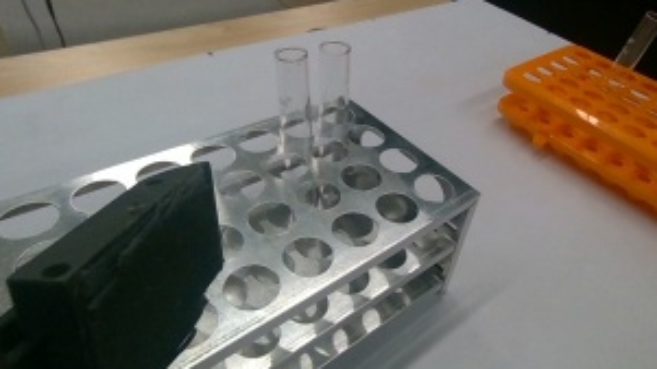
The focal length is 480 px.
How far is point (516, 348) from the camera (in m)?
0.245
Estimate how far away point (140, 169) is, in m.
0.198
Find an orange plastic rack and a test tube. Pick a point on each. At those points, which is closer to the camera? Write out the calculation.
Orange plastic rack: at (592, 110), depth ≈ 35.8 cm
Test tube: at (291, 55), depth ≈ 21.6 cm
Comparison: 21.6 < 35.8
Answer: test tube
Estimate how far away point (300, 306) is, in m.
0.164
